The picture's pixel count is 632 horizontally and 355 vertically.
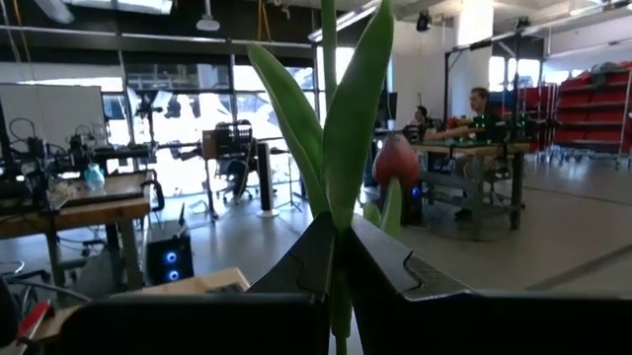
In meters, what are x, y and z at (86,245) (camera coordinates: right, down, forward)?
(-1.902, 0.594, 2.648)

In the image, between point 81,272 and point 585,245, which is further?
point 585,245

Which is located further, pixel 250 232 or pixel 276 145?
pixel 276 145

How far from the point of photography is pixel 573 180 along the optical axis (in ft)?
14.611

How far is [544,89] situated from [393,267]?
21.913 feet

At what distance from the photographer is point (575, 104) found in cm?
524.8

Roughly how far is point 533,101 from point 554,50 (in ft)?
2.796

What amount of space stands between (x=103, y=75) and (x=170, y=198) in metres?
1.823

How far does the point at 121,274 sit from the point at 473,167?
2894mm

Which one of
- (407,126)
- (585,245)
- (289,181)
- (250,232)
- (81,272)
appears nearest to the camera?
(81,272)

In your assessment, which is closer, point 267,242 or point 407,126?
point 267,242

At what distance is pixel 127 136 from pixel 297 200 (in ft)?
7.810

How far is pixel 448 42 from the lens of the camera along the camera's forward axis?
5.149 m

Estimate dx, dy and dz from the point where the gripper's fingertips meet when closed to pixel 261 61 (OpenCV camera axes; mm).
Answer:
(-30, -61, 11)

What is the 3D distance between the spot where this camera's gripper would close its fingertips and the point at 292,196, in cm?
438.0

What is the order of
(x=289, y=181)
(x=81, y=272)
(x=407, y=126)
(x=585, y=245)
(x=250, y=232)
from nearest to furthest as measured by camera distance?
(x=81, y=272) → (x=585, y=245) → (x=250, y=232) → (x=407, y=126) → (x=289, y=181)

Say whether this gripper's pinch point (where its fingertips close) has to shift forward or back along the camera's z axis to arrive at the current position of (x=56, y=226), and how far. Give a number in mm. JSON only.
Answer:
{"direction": "forward", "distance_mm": 1077}

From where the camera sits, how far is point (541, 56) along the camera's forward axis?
531.2 cm

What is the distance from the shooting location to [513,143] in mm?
2897

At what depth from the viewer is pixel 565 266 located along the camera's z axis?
224.1cm

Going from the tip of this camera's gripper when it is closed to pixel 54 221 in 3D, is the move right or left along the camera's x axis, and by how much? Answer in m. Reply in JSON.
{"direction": "left", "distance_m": 0.978}

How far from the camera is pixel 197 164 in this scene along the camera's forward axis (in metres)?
3.984

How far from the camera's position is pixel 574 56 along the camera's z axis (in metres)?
5.086

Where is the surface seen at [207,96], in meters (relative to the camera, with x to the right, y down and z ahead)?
(-1.492, -1.096, 4.487)

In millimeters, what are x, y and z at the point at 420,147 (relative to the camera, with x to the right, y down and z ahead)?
(1041, -263, 3141)

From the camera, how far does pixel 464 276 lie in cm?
221.9

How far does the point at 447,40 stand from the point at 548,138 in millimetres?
2557
